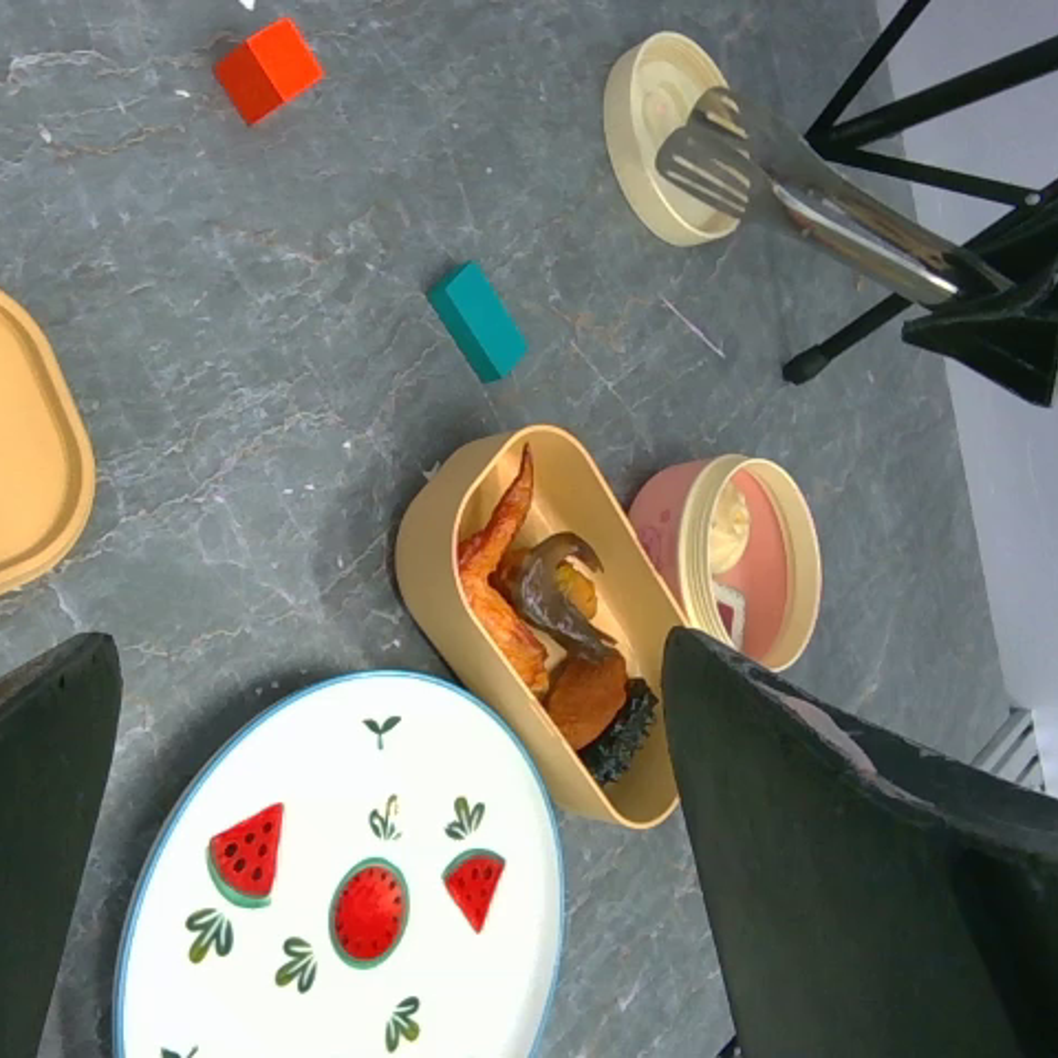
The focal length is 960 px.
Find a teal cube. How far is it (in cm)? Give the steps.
Location: (463, 298)
Endpoints: (449, 275), (510, 370)
Apparent size = √((510 − 449)² + (370 − 275)²) = 113 px
Real size ≈ 5.1 cm
Depth = focal length × real size / apparent size = 960 × 5.1 / 113 = 43.3 cm
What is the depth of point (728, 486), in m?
0.499
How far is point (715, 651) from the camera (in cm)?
12.6
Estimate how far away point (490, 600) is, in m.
0.399
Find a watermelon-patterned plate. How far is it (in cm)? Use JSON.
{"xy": [347, 909], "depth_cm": 36.1}
